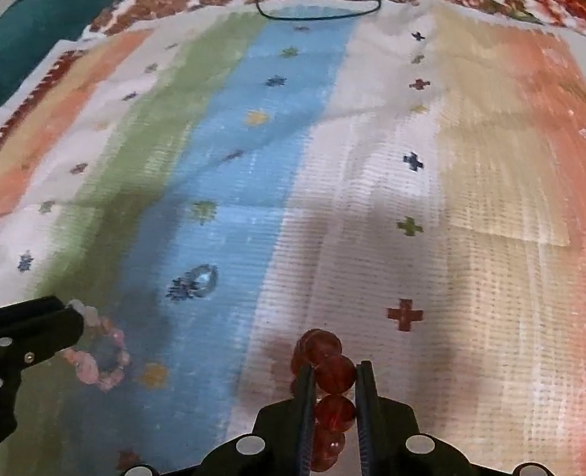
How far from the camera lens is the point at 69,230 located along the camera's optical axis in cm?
28.6

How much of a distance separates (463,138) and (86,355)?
32.2 cm

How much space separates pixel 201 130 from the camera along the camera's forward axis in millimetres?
324

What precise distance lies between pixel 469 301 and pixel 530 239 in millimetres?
68

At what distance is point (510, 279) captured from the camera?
0.190m

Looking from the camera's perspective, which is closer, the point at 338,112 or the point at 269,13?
the point at 338,112

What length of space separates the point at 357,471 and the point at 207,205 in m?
0.202

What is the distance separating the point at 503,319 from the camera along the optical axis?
0.584 ft

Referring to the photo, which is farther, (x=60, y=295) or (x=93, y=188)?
(x=93, y=188)

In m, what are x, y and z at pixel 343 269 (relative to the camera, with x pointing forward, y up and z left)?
(0.215, -0.019, -0.030)

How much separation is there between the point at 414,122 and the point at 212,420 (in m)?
0.260

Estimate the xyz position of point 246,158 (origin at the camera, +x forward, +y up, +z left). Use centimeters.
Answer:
(28.5, 6.3, 3.8)

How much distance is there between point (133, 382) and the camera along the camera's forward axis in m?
0.199

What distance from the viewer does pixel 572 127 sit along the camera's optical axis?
0.869 ft

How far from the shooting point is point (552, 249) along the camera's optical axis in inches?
7.74

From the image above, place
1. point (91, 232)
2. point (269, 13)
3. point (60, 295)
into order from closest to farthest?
1. point (60, 295)
2. point (91, 232)
3. point (269, 13)

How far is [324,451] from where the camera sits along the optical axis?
0.112m
